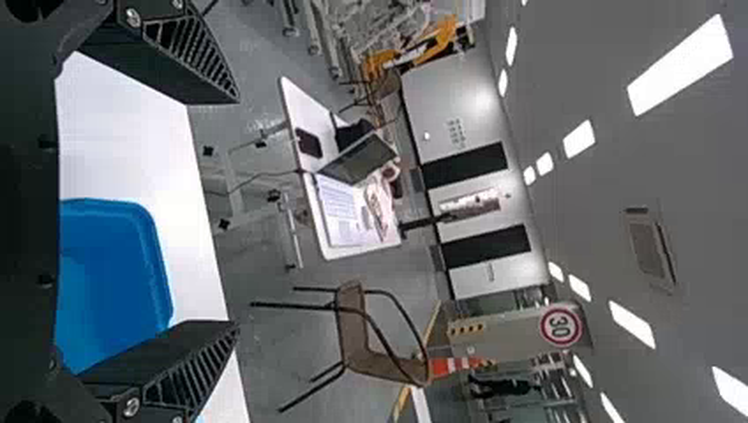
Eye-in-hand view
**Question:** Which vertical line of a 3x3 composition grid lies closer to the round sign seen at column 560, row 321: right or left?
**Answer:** right

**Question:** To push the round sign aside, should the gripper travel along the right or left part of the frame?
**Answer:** right

